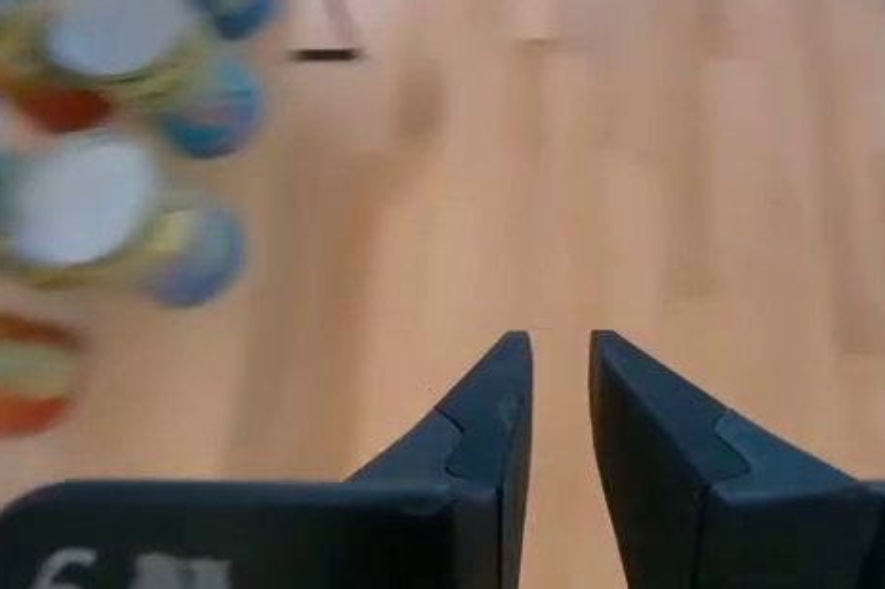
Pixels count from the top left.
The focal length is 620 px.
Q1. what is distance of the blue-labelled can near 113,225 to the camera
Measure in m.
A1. It's about 0.281 m away.

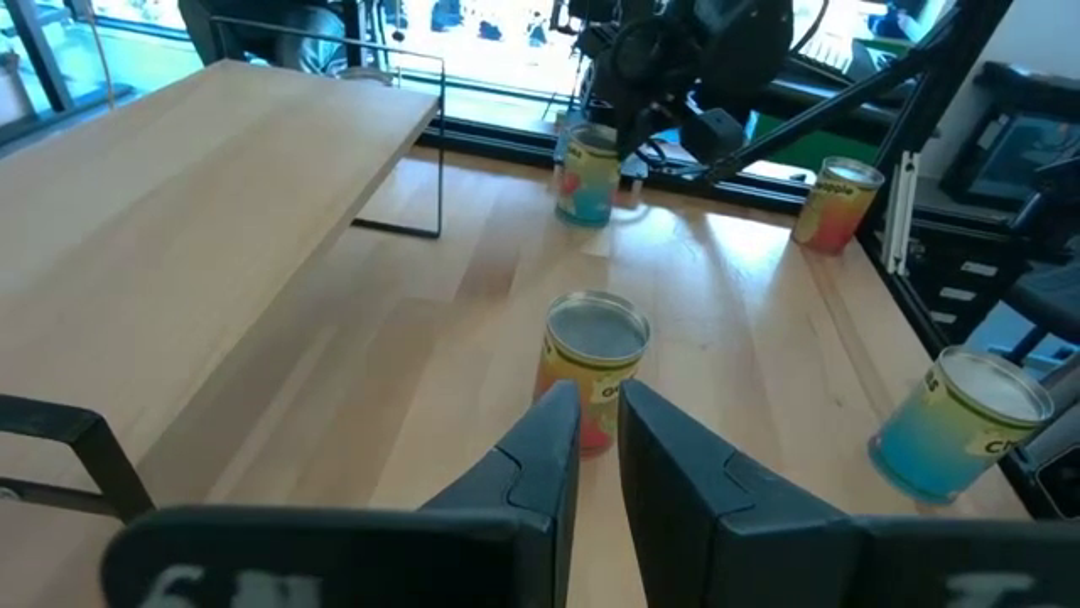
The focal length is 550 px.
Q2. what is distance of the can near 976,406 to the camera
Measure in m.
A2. It's about 0.346 m away.

